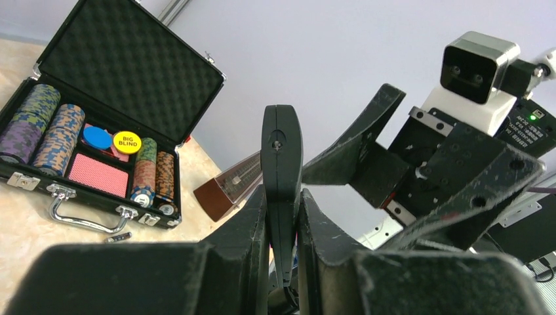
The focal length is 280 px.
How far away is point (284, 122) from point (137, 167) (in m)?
0.520

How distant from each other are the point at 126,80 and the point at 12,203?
298 mm

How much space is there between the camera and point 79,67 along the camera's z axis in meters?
0.520

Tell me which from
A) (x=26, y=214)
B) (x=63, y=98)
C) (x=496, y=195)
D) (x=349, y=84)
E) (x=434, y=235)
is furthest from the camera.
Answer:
(x=349, y=84)

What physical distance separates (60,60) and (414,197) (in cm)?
60.9

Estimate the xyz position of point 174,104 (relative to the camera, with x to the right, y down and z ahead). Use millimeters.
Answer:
(-244, -120, 640)

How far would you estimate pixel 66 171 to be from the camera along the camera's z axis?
437 mm

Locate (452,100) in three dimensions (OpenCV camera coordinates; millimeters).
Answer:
(141, -47, 233)

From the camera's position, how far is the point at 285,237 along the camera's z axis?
11.1 centimetres

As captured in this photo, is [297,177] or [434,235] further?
[434,235]

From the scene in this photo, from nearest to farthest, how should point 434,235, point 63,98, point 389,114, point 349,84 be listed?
point 434,235 → point 389,114 → point 63,98 → point 349,84

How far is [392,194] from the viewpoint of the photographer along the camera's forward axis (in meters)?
0.249

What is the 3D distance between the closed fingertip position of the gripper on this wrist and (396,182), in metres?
0.137

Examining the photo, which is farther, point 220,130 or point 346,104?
point 220,130

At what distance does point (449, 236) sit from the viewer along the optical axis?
8.03 inches

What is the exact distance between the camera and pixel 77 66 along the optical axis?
518mm

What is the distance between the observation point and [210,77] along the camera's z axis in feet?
2.135

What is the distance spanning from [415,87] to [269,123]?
2.493 ft

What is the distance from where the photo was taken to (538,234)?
810 mm

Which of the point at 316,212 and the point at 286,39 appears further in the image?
the point at 286,39

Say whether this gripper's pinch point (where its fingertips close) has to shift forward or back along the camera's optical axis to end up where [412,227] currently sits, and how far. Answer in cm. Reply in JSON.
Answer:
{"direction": "forward", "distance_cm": 2.9}

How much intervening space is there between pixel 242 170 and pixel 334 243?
586mm

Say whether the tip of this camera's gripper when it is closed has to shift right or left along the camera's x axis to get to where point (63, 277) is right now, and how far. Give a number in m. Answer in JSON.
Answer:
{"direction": "left", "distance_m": 0.025}

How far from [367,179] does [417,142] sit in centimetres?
5.5

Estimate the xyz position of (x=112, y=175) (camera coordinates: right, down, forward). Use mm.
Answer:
(-299, 32, 494)

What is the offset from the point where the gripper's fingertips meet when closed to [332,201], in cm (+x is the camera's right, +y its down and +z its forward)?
(15.2, 11.5, 71.3)

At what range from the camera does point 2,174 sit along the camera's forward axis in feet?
1.180
